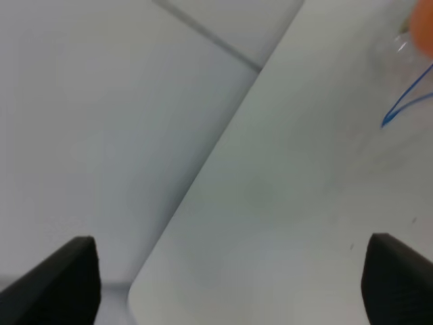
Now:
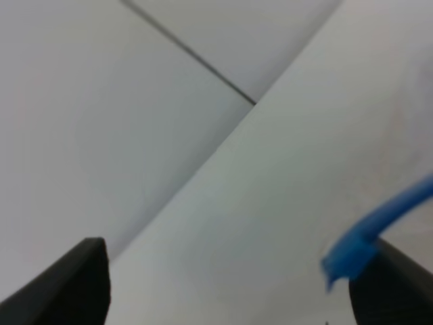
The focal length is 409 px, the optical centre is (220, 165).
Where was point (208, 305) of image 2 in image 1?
[298, 203]
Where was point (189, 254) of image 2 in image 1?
[270, 178]
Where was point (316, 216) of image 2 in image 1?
[359, 131]
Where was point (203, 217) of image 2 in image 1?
[271, 151]
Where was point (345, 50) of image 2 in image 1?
[347, 15]
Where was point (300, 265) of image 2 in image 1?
[356, 162]
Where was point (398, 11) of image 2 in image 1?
out of view
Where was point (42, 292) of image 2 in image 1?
on the gripper
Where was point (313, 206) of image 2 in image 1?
[354, 125]
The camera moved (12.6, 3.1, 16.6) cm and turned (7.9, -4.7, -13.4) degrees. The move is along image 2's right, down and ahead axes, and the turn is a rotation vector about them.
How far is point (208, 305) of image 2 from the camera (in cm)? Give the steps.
In image 1: (298, 203)
Lens distortion: small
Without the rotation = (298, 203) rotated by (-7.9, 4.7, 13.4) degrees = (317, 284)
Shift in x = 317 - 208 = 109 px
Pixels from centre = 317 - 220 = 97 px
Depth = (focal length × move right - pixels from centre × move ahead) / shift = (409 × 12.6 - 97 × 16.6) / 109 = (5153.4 - 1610.2) / 109 = 3543.2 / 109 = 32.5 cm
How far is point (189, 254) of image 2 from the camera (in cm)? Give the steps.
In image 1: (270, 178)
Lens distortion: small
Without the rotation = (270, 178) rotated by (-7.9, 4.7, 13.4) degrees = (294, 251)
Shift in x = 294 - 189 = 105 px
Pixels from centre = 294 - 220 = 74 px
Depth = (focal length × move right - pixels from centre × move ahead) / shift = (409 × 12.6 - 74 × 16.6) / 105 = (5153.4 - 1228.4) / 105 = 3925 / 105 = 37.4 cm
